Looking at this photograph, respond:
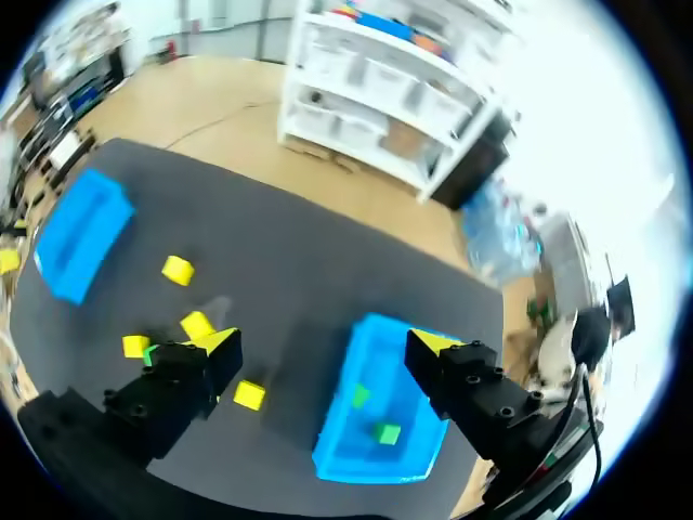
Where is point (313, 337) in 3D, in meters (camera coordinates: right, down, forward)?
(-0.028, 0.122, 0.314)

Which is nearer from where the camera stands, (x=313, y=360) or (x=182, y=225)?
(x=313, y=360)

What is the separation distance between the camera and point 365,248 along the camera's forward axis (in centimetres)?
39.9

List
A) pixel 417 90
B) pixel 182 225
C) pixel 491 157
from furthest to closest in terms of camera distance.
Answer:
pixel 491 157
pixel 417 90
pixel 182 225

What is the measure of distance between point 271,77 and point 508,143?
7.924 ft

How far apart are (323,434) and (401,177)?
4.916ft

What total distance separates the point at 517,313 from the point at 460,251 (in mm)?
742

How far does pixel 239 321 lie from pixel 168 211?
242 mm

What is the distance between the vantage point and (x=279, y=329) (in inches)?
12.08

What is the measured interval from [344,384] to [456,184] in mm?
1593

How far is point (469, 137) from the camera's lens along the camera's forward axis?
103.5 centimetres

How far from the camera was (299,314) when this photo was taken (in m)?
0.323

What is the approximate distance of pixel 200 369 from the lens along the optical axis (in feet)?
0.204

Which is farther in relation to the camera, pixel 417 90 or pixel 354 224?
pixel 417 90

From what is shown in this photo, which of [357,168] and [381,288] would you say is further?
[357,168]

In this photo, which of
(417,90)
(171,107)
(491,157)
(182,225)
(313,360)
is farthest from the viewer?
(171,107)

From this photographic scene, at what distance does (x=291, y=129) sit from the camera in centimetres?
137.1

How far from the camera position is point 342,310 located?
0.342 meters

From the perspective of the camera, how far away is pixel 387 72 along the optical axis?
90.9cm

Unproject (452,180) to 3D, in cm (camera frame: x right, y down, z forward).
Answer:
(84.5, -51.5, 141.0)

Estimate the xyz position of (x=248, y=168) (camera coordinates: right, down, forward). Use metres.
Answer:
(-0.533, -0.536, 1.313)

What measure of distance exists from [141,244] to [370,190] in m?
1.374

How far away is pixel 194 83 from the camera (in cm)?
166.2
